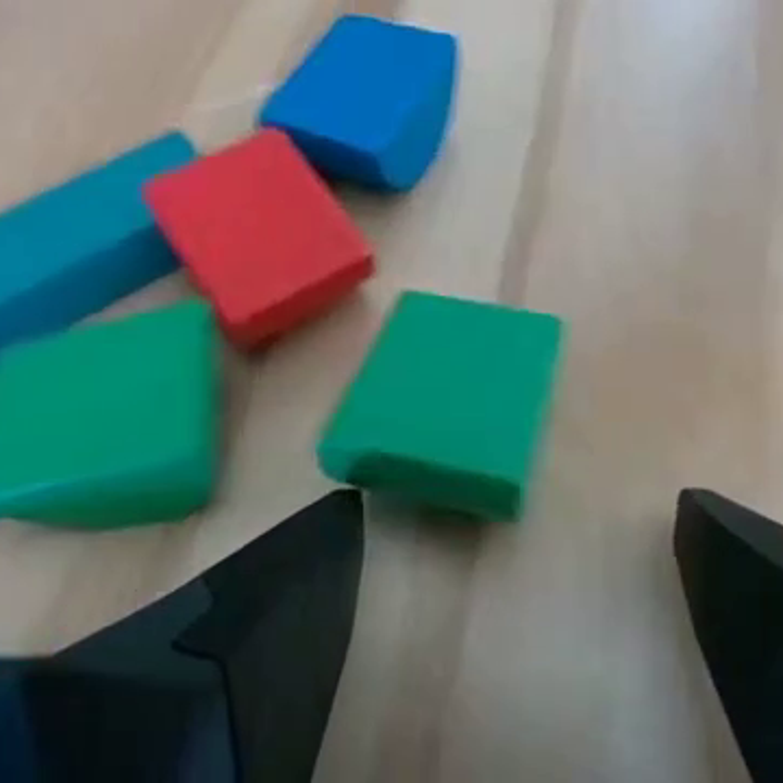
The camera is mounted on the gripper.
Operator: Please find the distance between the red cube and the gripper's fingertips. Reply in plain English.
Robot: Distance from the claw tips to the red cube is estimated at 6.6 cm.
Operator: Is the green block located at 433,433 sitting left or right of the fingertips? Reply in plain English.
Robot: Aligning the TCP with the green block located at 433,433 requires a shift to the left.
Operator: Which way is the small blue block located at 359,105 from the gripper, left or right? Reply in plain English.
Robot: With respect to the fingers, the small blue block located at 359,105 is located on the left.
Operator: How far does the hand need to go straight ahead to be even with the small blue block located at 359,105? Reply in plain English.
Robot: Ignoring sideways offset, the small blue block located at 359,105 is ahead of the fingertips along the gripper's pointing direction by 6.0 cm.
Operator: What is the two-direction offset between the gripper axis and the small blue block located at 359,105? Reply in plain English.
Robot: The sideways and vertical offset from the gripper's axis to the small blue block located at 359,105 is 3.0 cm to the left and 6.1 cm up.
